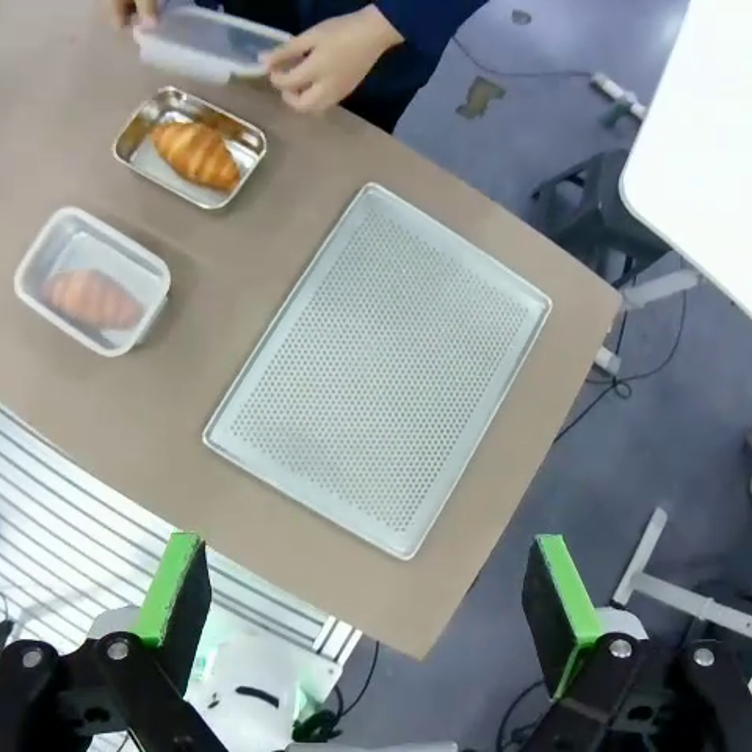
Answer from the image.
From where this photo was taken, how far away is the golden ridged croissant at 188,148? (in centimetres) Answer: 65.3 centimetres
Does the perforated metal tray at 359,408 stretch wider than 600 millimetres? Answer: No
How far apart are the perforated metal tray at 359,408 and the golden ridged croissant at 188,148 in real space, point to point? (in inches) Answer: 15.7 inches
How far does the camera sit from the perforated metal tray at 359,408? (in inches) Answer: 28.1 inches
